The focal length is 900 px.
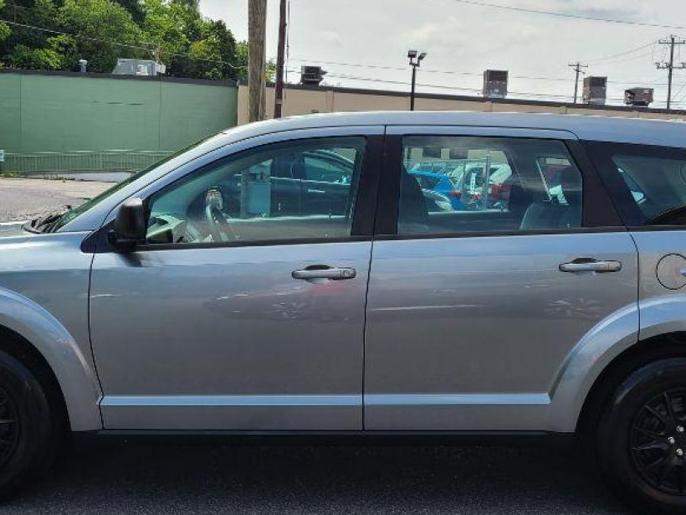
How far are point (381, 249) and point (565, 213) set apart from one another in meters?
0.86

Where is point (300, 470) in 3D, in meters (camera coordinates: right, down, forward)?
(-0.22, 1.09, 4.60)

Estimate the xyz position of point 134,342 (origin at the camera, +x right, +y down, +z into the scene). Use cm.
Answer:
(-90, 37, 390)

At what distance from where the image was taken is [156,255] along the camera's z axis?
3936 millimetres

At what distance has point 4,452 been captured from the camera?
3.96 m

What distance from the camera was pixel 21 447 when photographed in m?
3.93

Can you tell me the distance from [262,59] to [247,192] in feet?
32.9

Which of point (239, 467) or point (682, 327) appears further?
point (239, 467)

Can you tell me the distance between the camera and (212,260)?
392 centimetres

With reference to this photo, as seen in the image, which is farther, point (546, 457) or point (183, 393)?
point (546, 457)

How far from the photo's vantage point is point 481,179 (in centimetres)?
414

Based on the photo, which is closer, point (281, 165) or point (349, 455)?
point (281, 165)

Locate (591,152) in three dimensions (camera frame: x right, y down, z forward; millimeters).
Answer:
(1136, -478, 4139)

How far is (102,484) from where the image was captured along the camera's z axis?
171 inches

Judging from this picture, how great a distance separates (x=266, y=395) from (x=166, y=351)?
47cm

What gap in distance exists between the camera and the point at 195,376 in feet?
12.9

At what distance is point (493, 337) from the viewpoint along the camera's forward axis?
391 centimetres

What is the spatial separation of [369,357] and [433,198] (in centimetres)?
77

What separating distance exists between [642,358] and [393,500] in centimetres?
131

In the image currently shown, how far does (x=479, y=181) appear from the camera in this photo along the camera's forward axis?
4125mm

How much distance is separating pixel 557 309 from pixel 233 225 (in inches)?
57.9
